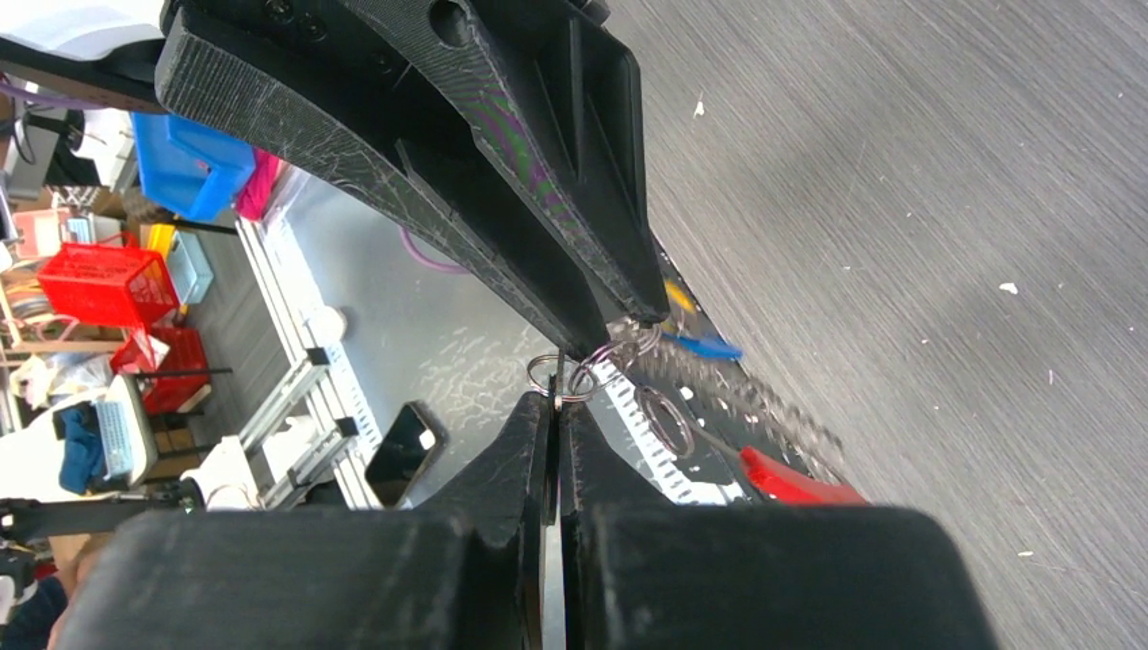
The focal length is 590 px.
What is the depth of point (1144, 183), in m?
0.363
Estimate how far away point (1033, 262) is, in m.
0.394
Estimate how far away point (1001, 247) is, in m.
0.404
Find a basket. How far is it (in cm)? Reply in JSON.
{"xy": [106, 283], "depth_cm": 254.0}
